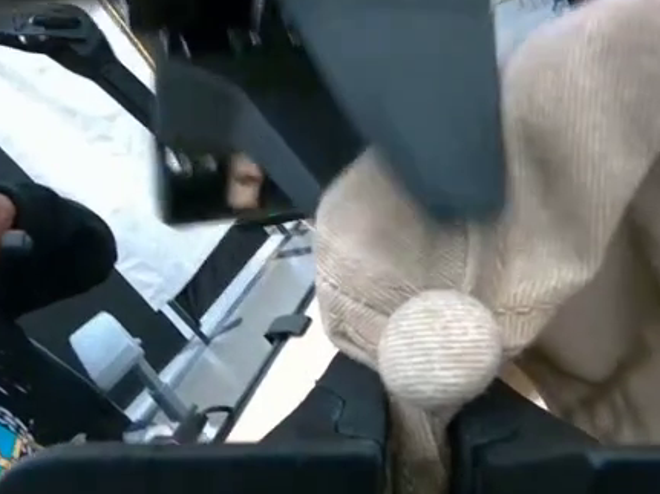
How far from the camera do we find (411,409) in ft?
0.222

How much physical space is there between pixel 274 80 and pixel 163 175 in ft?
0.257

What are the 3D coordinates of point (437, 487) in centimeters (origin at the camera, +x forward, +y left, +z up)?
(6.9, -1.5, -3.4)

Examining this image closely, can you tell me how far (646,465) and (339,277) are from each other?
0.179ft

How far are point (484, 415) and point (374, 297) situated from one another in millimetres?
25

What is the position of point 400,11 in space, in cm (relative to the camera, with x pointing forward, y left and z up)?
(7.0, -1.0, 3.3)

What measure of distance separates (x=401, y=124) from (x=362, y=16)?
0.055 feet

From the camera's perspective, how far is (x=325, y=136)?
0.304 feet

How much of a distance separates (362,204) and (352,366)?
0.087 feet

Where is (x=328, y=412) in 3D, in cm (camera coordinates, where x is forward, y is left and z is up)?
(6.5, 0.0, -2.2)

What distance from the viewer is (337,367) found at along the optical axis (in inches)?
3.19

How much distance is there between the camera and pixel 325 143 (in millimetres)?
92

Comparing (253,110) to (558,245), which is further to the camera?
(253,110)

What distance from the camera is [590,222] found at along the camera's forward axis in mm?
76

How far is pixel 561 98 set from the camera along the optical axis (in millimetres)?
74

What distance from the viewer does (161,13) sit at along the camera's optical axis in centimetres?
10.8

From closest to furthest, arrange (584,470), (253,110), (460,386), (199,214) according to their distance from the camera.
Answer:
(584,470) → (460,386) → (253,110) → (199,214)

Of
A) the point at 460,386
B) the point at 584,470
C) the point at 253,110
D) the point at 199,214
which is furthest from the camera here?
the point at 199,214

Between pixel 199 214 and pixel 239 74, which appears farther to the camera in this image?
pixel 199 214

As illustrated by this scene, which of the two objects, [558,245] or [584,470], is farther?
[558,245]

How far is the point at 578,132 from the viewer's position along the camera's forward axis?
74 mm

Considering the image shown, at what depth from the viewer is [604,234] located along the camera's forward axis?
0.076 metres

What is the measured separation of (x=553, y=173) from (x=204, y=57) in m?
0.075
